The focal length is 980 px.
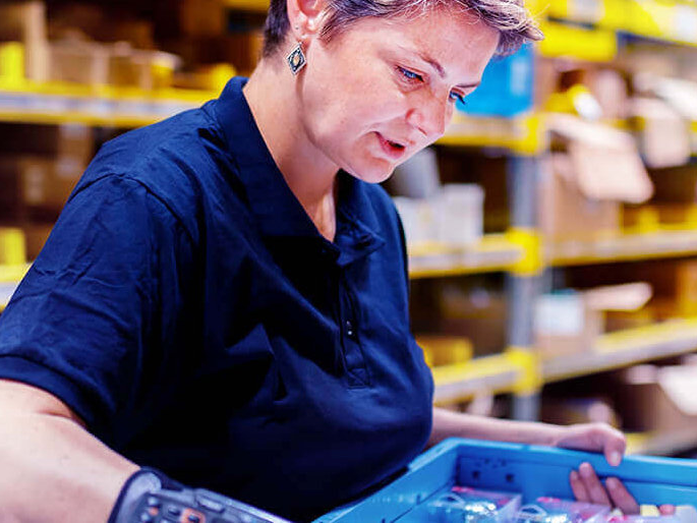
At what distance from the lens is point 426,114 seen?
1118 mm

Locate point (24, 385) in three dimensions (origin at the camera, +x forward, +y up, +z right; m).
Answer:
(0.82, -0.10, -0.27)

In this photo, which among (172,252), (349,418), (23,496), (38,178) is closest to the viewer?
(23,496)

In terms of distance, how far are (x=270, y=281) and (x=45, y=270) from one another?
0.29 meters

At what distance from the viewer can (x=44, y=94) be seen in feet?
7.66

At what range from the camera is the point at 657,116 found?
3.98 metres

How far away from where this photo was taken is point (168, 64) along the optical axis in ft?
8.45

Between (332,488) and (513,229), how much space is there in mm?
2612

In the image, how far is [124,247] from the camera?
902 millimetres

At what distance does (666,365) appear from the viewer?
478 cm

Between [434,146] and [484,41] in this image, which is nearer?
[484,41]

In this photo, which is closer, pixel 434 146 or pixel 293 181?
pixel 293 181

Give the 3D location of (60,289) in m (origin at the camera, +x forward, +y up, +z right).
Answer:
(0.86, -0.02, -0.26)

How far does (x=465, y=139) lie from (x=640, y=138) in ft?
3.19

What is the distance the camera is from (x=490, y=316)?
3.74 metres

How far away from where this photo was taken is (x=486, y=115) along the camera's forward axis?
11.3ft

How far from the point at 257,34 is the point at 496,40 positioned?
1.88 metres

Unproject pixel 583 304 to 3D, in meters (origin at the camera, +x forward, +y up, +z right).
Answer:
(3.79, -0.16, 0.89)

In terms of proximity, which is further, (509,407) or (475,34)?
(509,407)

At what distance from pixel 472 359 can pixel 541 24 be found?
1.22m

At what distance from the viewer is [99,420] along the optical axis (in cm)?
87

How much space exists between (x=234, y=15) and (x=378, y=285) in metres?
2.35

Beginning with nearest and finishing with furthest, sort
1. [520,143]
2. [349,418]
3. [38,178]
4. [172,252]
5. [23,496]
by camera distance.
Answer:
[23,496] < [172,252] < [349,418] < [38,178] < [520,143]
